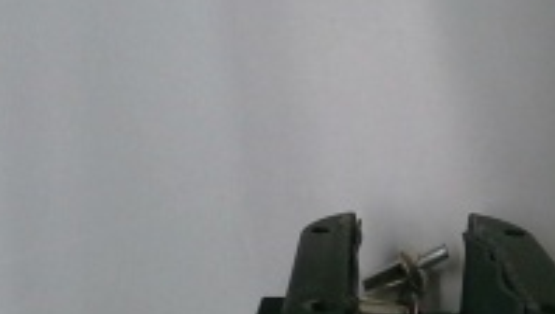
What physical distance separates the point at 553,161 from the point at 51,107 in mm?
110

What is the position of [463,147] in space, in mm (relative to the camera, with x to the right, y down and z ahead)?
(37, -2, 119)

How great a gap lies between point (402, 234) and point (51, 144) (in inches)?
3.21

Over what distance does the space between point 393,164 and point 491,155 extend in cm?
1.9

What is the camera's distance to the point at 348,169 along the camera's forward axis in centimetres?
12.4

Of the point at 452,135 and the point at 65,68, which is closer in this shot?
the point at 452,135

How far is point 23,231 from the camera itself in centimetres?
13.9

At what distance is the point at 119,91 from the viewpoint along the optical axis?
0.474 feet

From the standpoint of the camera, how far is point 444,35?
5.05 inches

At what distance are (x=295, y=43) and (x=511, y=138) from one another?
0.051 m

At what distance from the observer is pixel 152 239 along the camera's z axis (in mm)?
130

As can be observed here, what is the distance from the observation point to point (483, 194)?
0.115m

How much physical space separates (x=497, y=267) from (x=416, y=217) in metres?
0.039

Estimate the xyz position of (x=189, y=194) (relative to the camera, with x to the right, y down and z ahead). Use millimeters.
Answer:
(-18, 8, 131)

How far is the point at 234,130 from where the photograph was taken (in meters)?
0.134

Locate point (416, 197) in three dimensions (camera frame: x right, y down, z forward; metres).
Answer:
(0.028, 0.008, 0.118)

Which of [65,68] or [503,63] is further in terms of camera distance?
[65,68]

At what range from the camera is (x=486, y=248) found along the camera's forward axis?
0.084 meters

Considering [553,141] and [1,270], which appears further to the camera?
[1,270]

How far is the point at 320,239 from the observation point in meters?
0.089
